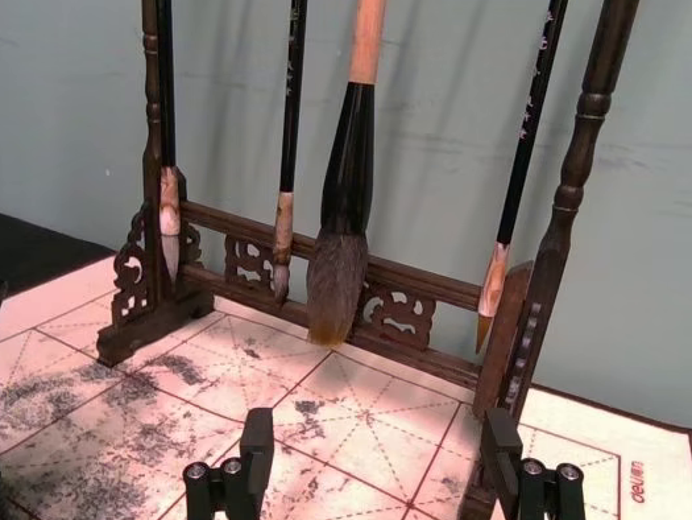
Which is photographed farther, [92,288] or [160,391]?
[92,288]

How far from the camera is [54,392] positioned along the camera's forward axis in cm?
31.9

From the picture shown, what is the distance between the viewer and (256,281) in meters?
0.34

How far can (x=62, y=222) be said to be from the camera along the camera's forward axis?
551 millimetres

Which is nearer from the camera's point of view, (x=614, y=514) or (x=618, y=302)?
(x=614, y=514)

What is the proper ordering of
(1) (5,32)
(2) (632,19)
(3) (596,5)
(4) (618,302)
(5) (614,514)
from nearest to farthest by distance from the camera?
(2) (632,19)
(5) (614,514)
(3) (596,5)
(4) (618,302)
(1) (5,32)

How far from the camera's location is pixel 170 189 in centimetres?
32.5

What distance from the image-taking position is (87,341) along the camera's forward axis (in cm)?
36.9

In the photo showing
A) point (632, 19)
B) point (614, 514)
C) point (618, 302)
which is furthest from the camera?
point (618, 302)

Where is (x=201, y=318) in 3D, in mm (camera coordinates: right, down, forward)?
(-114, 46, 410)

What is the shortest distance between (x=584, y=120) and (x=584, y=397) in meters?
0.23

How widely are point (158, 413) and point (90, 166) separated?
304mm

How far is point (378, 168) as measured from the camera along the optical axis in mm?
386

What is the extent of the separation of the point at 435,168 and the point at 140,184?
29.1 centimetres

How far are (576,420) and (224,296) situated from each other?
0.801 ft

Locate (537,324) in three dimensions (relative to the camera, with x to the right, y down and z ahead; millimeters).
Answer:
(91, 30, 243)

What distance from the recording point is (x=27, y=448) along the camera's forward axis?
0.910 ft

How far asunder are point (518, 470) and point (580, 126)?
146 mm

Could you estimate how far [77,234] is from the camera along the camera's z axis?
54.7 cm

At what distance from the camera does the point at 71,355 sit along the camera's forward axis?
354 mm

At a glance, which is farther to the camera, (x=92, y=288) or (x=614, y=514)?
(x=92, y=288)

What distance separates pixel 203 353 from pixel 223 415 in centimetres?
6.8

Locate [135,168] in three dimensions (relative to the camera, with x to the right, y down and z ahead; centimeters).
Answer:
(-19.9, -8.7, 49.3)
